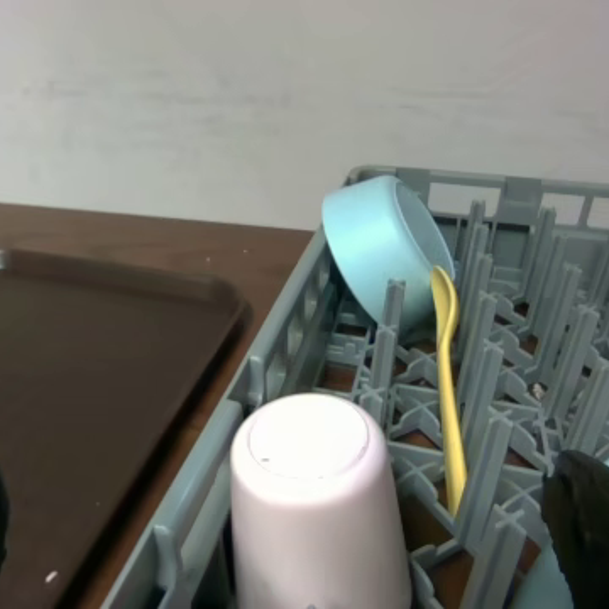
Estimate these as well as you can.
Q1. How far is the pink cup seen at (312,491) beyond where the jaws currently end, along the gripper axis?
A1. 6.4 centimetres.

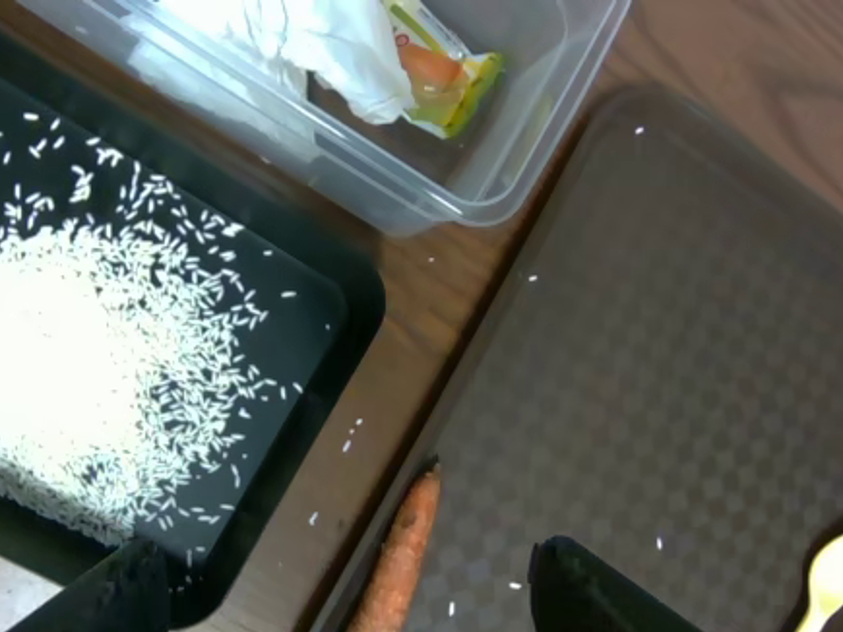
Q2. How far is the carrot seen at (386,594) beyond where the jaws currently end, along the gripper axis?
A2. 14.9 centimetres.

